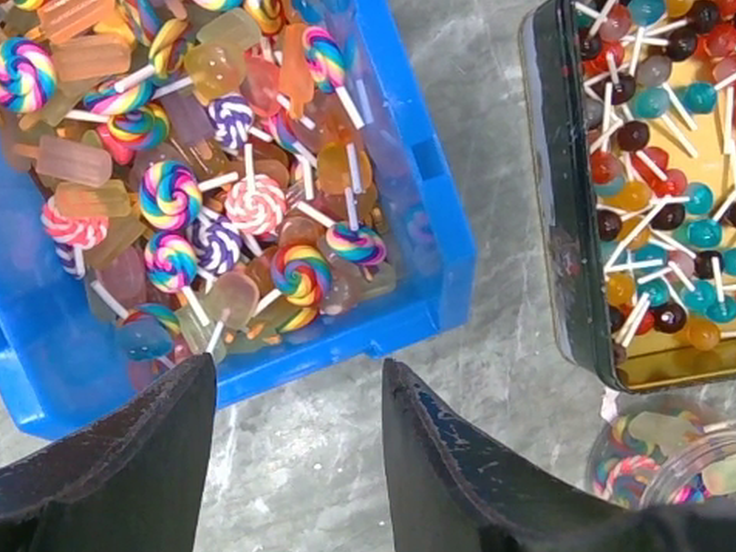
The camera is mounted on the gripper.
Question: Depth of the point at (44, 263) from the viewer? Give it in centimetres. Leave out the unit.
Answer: 23.6

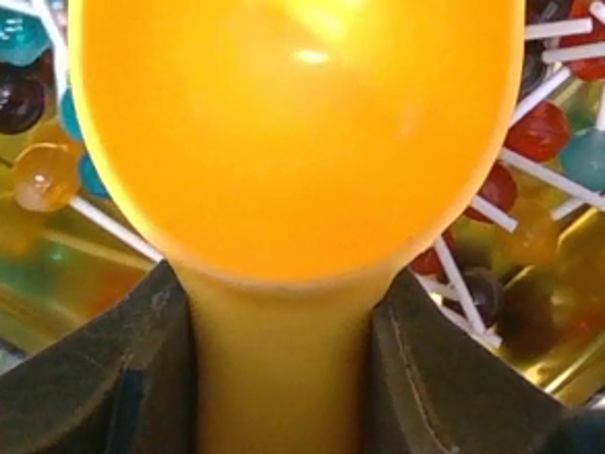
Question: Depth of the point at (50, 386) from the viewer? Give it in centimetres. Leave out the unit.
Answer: 8.8

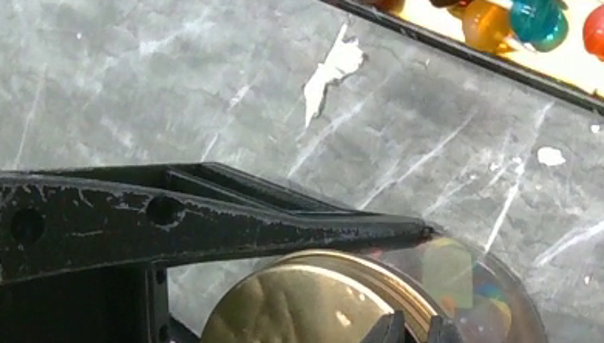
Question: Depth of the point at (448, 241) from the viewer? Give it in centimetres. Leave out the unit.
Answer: 19.9

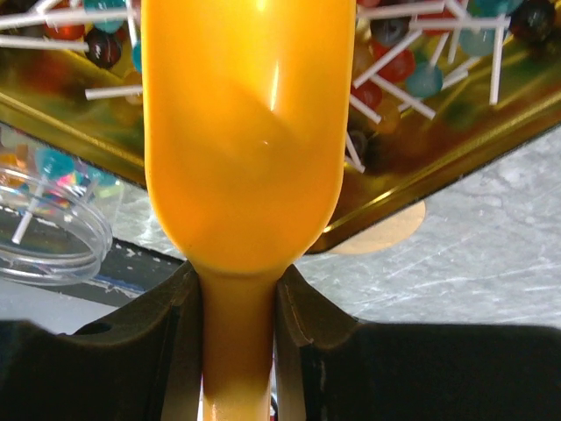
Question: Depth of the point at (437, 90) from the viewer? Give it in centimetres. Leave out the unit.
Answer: 15.8

